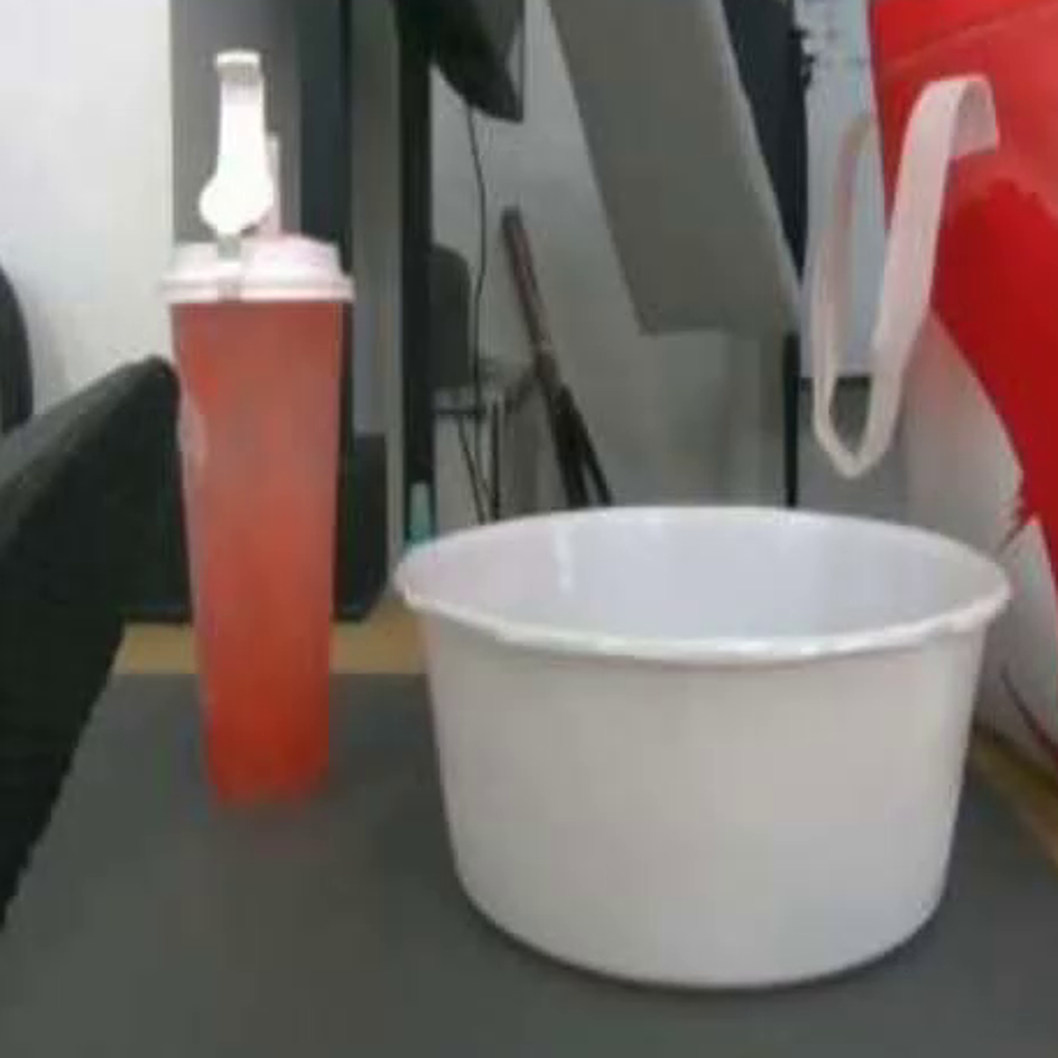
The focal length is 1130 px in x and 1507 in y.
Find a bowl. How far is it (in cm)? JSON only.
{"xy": [704, 746], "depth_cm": 31.6}
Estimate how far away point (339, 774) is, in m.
0.539
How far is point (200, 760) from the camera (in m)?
0.554
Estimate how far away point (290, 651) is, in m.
0.503
